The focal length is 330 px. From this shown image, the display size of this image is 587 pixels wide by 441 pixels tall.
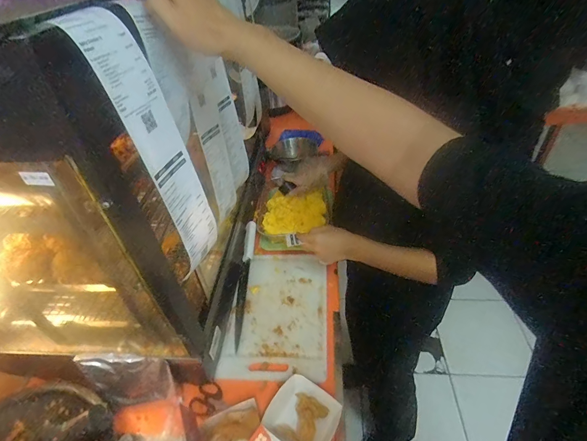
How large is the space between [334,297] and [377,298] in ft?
1.696

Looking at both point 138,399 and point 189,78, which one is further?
point 138,399

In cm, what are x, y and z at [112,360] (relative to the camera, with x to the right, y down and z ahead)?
(-32.9, 25.4, 59.4)

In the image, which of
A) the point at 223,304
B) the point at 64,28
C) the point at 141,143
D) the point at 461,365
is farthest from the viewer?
the point at 461,365

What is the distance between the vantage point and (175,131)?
41.2cm

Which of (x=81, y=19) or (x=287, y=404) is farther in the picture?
(x=287, y=404)

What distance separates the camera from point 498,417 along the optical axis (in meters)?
1.254

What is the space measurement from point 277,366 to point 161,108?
1.766ft

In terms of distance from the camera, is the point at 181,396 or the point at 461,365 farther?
the point at 461,365

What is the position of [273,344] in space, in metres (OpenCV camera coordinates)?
(-0.043, 0.270, 0.715)

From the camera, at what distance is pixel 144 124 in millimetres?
361

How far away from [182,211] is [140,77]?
16.1 cm

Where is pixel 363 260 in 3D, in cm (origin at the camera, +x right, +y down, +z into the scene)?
(14.9, 8.5, 69.8)

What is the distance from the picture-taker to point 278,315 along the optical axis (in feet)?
2.546

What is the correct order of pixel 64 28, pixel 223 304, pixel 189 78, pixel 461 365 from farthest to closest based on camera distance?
pixel 461 365 → pixel 223 304 → pixel 189 78 → pixel 64 28

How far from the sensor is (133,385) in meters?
0.619

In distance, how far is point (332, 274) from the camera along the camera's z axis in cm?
86.3

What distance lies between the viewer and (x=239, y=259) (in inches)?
34.06

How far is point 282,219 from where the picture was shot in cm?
96.3

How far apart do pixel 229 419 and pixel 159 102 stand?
53.2 centimetres

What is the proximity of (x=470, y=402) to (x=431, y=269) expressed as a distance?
1.003 metres

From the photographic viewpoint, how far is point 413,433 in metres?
1.260

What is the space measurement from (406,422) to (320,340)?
0.857 m
